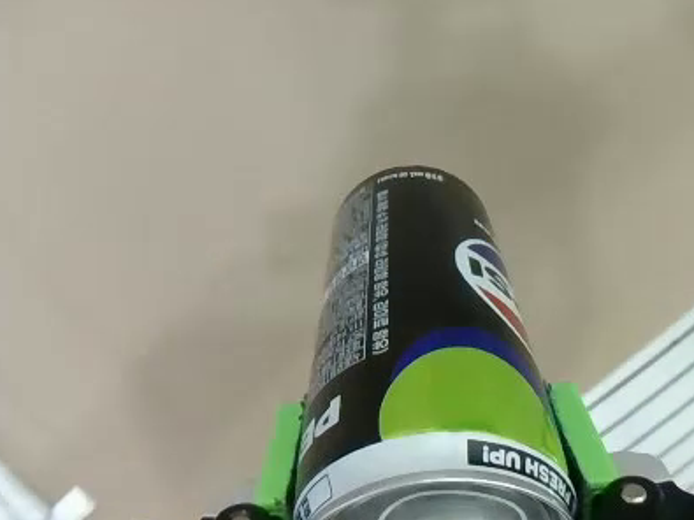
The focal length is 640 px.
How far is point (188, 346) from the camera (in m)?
0.312
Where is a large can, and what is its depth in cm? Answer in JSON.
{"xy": [434, 494], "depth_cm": 9.7}
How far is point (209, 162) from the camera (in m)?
0.288
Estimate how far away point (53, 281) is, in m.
0.299
